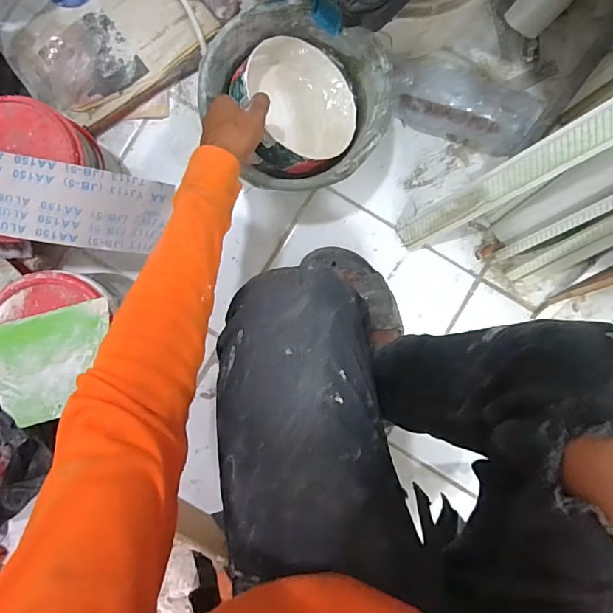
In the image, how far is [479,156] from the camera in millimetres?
748

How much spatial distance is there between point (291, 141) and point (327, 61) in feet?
0.447

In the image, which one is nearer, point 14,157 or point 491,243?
point 14,157

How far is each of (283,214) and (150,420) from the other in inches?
18.31

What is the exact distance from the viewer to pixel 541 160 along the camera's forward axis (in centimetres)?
57.2

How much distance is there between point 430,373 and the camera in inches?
18.99

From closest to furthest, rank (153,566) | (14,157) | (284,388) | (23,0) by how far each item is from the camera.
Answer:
1. (153,566)
2. (284,388)
3. (14,157)
4. (23,0)

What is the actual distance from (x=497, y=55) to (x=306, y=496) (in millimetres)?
732

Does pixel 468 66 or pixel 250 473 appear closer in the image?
pixel 250 473

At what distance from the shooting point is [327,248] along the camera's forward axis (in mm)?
732

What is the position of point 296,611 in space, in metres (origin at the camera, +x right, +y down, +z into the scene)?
(-0.009, 0.188, 0.317)

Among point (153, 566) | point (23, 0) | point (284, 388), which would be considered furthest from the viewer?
point (23, 0)

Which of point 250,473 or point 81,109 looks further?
point 81,109

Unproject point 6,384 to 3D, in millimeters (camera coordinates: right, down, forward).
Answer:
(-368, 92, 541)

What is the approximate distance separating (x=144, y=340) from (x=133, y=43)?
0.585m

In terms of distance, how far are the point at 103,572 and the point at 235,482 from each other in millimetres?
193

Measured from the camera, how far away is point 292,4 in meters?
0.545

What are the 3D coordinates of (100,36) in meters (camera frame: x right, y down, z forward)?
(-0.341, -0.449, 0.672)

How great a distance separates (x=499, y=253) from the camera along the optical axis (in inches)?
29.65

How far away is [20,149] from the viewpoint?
528mm

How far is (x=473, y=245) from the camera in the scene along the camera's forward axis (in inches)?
29.89

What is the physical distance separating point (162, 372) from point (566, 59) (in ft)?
2.654

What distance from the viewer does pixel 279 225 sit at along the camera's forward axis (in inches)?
29.07
